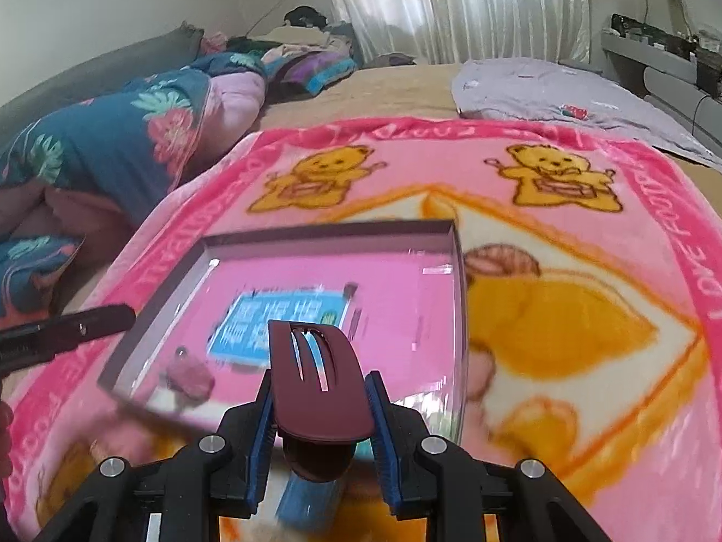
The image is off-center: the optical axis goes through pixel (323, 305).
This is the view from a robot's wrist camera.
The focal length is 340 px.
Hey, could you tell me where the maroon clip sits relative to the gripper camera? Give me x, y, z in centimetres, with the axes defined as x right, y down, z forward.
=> (0.0, 3.4, 8.8)
